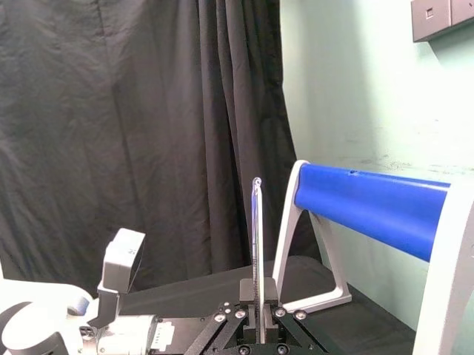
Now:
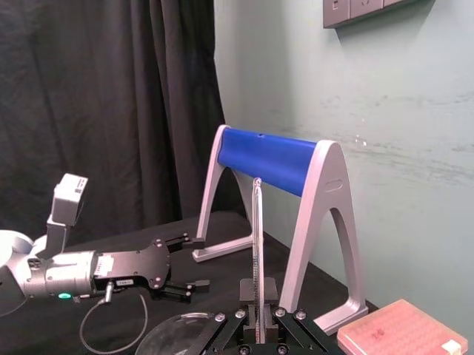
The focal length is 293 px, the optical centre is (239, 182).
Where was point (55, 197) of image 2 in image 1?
[106, 262]
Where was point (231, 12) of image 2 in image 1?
[298, 43]
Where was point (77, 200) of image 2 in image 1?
[130, 263]
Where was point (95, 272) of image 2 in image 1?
[152, 345]
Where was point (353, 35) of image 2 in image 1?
[456, 43]
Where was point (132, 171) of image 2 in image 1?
[200, 208]
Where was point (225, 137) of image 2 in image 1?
[303, 175]
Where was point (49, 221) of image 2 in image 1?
[100, 287]
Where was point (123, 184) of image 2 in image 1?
[191, 222]
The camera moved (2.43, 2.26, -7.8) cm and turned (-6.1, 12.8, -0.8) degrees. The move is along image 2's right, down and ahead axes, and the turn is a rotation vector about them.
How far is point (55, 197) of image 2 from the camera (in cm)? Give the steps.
Match in image 1: (106, 262)
Lens distortion: small
With the camera's turn undone = (106, 262) rotated by (6.1, -12.8, 0.8) degrees = (20, 235)
Parallax in y = 235 - 197 = 38 px
Pixels from centre = 235 - 182 = 53 px
Depth = (focal length * move down - pixels from centre * move ahead) / parallax = (293 * 2.26 - 53 * (-7.8)) / 38 = (662.18 - (-413.4)) / 38 = 1075.58 / 38 = 28.3 cm
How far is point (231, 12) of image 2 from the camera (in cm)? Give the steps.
Match in image 1: (298, 43)
Lens distortion: small
With the camera's turn undone = (298, 43) rotated by (6.1, -12.8, 0.8) degrees = (235, 6)
Parallax in y = 6 - 12 = -6 px, too small to triangulate
Estimated depth ≈ 119.4 cm
